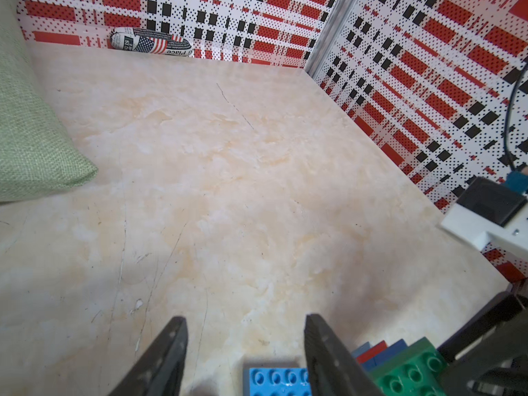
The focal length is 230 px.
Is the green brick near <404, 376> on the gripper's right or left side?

right

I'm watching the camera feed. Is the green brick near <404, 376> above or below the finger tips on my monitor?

below

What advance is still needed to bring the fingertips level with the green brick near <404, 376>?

37 mm

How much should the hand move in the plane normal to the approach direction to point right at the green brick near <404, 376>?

right 122 mm, down 107 mm

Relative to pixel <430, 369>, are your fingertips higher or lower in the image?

higher

